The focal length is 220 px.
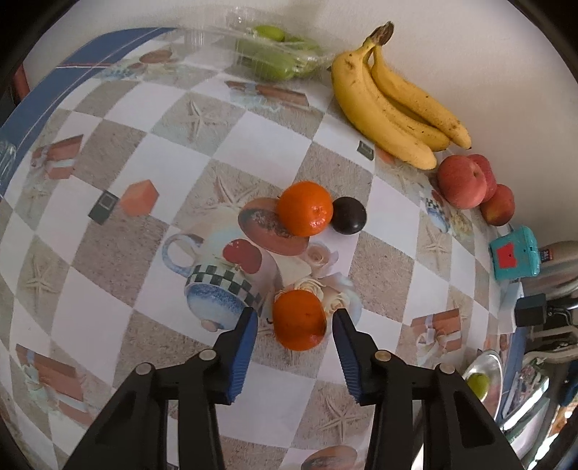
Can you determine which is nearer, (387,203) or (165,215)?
(165,215)

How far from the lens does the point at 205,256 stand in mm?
137

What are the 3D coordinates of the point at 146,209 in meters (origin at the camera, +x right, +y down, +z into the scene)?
(-0.103, -0.031, 0.129)

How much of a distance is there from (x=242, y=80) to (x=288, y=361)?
27.4 centimetres

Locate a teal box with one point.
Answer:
(515, 257)

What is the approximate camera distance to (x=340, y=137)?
0.648 ft

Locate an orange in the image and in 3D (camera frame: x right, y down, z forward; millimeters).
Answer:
[300,320], at (4, 35, 113)

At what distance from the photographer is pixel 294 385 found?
134 mm

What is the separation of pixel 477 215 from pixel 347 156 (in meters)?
0.28

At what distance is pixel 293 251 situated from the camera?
0.16m

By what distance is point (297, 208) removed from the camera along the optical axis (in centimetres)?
13.4

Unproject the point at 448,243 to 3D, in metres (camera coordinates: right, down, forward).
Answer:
(0.185, -0.013, 0.217)

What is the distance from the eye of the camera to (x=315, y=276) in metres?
0.16

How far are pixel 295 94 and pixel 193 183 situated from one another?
15.9cm

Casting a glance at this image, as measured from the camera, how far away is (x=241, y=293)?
0.456ft

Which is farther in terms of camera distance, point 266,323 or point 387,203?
point 387,203

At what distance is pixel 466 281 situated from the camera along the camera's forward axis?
0.22 meters

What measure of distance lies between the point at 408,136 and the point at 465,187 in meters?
0.10

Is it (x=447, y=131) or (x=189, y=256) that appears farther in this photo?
(x=447, y=131)
